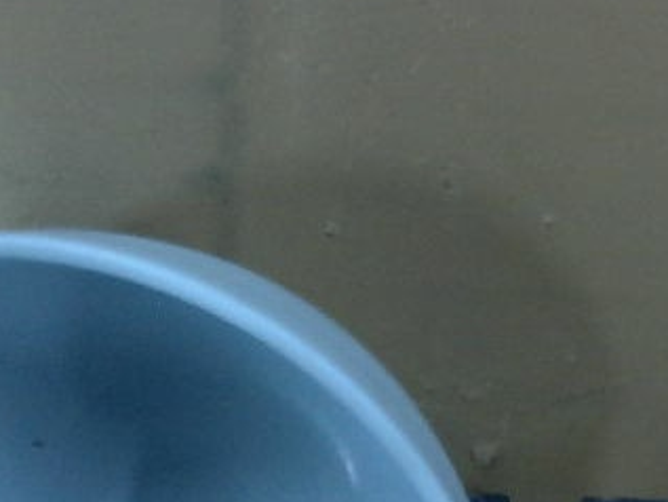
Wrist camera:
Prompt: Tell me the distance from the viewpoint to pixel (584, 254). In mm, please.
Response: Approx. 201 millimeters

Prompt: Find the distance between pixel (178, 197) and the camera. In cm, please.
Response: Approx. 20.6 centimeters

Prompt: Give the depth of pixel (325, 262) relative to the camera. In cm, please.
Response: Approx. 20.5 centimeters

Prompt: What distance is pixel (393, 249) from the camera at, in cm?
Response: Approx. 20.3 centimeters

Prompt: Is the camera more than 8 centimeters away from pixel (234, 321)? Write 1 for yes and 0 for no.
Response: 1

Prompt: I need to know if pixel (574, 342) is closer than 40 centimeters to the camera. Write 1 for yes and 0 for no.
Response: 1

